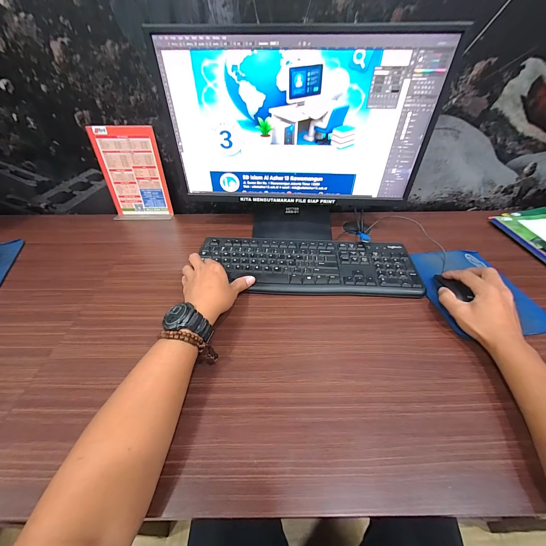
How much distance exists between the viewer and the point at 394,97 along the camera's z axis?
0.430 metres

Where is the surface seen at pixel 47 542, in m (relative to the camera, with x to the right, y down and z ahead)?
(-0.163, 0.195, 0.179)

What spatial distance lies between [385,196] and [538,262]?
344mm

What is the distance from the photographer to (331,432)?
298mm

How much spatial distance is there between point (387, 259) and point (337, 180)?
0.196m

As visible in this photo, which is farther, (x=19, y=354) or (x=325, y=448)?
(x=19, y=354)

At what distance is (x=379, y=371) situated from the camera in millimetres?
350

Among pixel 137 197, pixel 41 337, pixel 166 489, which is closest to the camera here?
pixel 166 489

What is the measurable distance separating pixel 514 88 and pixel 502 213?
28.6cm

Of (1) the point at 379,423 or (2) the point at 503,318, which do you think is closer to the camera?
(1) the point at 379,423

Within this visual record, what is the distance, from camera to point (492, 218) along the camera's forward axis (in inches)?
24.89

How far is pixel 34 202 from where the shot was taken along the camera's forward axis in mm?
697

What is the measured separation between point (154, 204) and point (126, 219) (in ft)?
0.311

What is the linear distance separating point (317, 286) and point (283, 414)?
22.0cm

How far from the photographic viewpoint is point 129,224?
675 mm

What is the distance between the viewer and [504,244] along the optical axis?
58.4 centimetres

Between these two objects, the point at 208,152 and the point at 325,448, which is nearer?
the point at 325,448

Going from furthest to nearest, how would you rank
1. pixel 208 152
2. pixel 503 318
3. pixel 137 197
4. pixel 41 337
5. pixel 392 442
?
pixel 137 197
pixel 208 152
pixel 41 337
pixel 503 318
pixel 392 442

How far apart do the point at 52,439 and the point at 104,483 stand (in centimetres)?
14.3

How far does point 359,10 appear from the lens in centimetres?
44.7

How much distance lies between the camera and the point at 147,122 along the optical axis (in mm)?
559

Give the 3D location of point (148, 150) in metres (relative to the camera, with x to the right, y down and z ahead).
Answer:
(-0.298, -0.293, 0.592)

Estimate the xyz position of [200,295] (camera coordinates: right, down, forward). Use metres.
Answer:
(-0.104, 0.033, 0.355)
